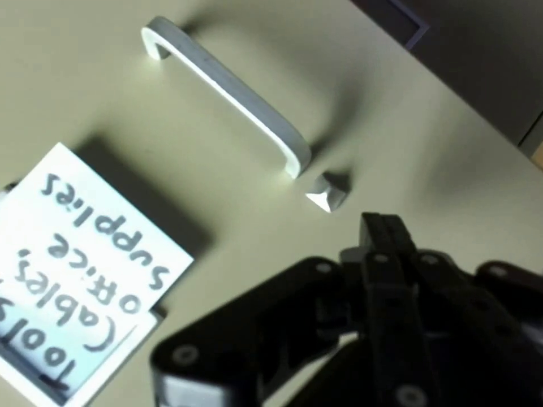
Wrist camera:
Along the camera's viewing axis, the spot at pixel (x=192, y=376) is 0.08 meters out.
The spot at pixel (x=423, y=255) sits 0.13 meters from the camera.
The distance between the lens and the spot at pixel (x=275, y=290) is 0.11 meters.
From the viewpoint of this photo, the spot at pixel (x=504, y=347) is 0.08 meters away.
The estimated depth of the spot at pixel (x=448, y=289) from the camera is 0.11 meters.
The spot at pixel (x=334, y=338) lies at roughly 0.12 meters from the camera.
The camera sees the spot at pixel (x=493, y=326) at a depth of 0.09 meters.
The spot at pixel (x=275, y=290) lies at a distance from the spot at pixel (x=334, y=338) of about 0.03 meters.
